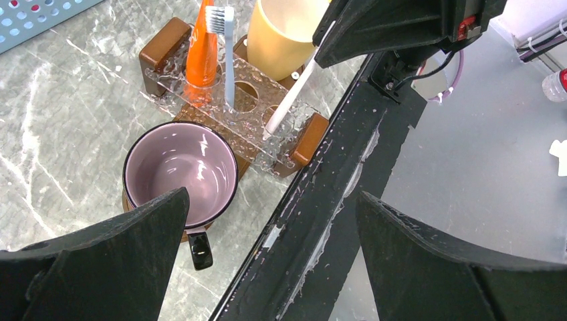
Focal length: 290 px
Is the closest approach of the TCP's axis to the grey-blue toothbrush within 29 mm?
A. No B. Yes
A
